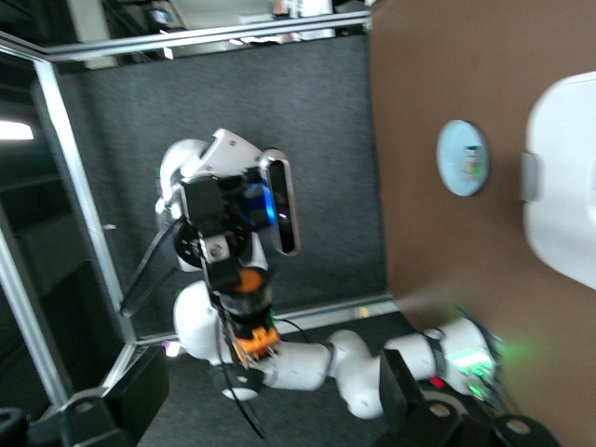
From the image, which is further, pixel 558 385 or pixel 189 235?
pixel 558 385

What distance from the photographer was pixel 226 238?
0.31 m

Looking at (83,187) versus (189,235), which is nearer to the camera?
(189,235)

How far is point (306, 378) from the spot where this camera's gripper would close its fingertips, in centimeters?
79.2

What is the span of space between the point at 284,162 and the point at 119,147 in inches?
53.15

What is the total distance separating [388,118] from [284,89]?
44.2 centimetres

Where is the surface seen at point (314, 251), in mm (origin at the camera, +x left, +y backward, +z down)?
(-64, -1642, 121)

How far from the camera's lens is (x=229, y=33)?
132.1cm

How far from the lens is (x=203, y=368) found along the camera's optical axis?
1.45 metres

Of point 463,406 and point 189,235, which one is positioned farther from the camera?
point 463,406

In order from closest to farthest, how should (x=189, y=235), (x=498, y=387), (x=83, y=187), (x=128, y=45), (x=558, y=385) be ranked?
1. (x=189, y=235)
2. (x=558, y=385)
3. (x=498, y=387)
4. (x=128, y=45)
5. (x=83, y=187)

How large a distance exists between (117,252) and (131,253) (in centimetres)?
5.7

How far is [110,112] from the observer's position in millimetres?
1421

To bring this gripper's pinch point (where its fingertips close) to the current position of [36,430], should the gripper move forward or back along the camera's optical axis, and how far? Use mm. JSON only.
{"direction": "back", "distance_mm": 62}

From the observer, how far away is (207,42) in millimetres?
1324

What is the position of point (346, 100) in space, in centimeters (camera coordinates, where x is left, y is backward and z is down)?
(-19.2, -148.3, -51.6)

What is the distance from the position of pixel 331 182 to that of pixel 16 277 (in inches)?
44.27

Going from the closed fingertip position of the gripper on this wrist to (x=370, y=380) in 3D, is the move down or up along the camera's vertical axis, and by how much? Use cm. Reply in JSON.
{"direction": "down", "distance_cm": 31.5}

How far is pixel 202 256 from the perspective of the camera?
316 millimetres

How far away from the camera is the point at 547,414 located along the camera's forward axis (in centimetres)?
74.9

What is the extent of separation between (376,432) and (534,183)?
2.905 ft

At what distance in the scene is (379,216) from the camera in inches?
63.50

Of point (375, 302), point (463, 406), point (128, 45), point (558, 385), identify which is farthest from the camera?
point (375, 302)

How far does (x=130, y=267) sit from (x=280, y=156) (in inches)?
57.03

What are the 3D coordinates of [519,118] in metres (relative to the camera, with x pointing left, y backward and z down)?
(-0.421, -0.687, -0.205)

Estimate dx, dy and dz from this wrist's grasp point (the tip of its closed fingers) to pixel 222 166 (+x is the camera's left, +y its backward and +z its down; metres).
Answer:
(0.068, -0.202, -0.120)

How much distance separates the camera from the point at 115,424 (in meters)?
0.10
